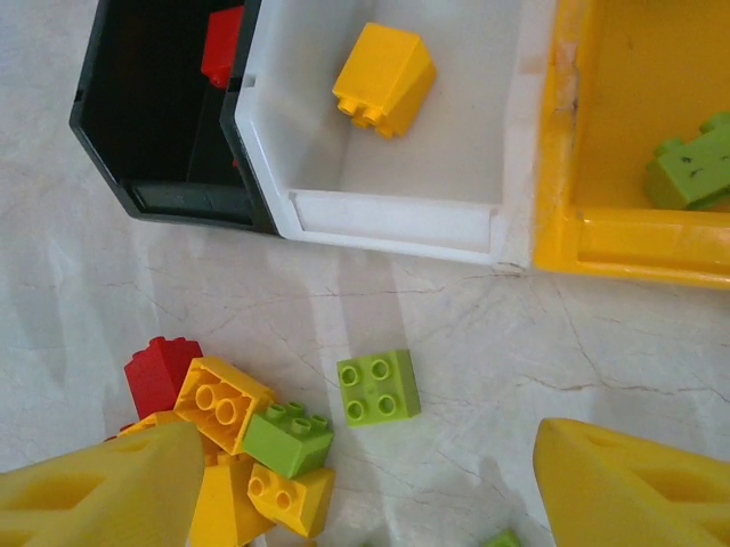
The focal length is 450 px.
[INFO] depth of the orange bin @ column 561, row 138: 13.5 cm
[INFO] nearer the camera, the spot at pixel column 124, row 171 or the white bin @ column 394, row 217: the white bin @ column 394, row 217
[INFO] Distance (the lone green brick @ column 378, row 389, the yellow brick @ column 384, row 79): 14.5 cm
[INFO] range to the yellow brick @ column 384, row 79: 21.1 cm
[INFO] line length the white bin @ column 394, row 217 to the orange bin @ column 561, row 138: 7.5 cm
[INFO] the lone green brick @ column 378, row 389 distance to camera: 20.7 cm
